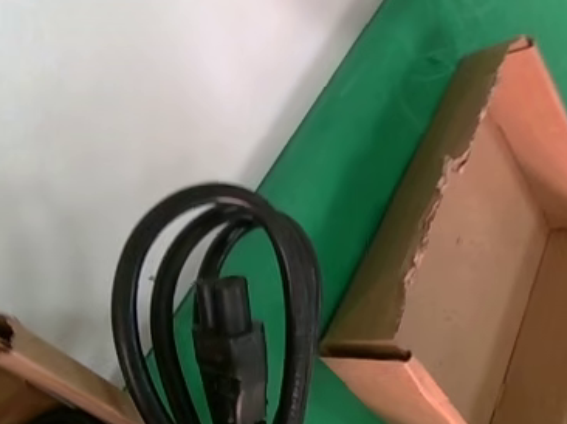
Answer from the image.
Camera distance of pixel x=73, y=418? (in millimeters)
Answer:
Roughly 207 mm.
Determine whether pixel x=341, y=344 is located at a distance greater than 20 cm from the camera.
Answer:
Yes.
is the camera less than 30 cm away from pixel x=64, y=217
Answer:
Yes.
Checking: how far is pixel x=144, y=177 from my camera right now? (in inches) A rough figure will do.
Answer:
Roughly 10 in.
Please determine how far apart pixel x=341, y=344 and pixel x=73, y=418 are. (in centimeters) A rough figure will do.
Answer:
Roughly 12 cm.
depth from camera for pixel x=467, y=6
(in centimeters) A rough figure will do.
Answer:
Roughly 43 cm.
